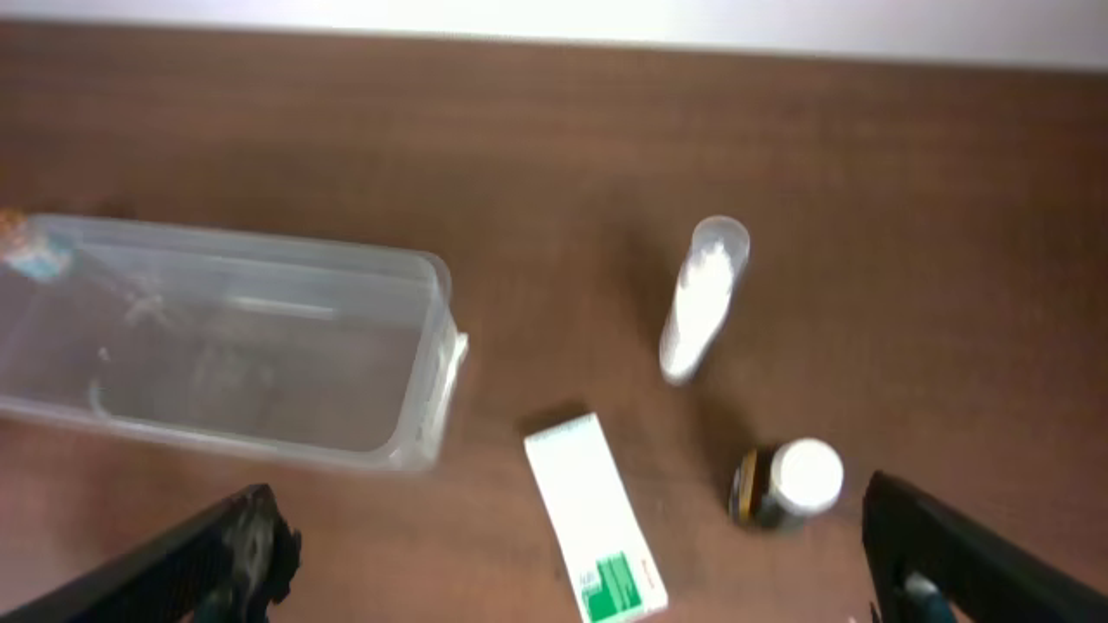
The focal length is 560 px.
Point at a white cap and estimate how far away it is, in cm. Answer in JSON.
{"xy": [805, 469], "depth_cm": 27.2}
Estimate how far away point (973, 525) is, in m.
0.074
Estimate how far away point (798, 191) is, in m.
0.469
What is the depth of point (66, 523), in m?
0.395
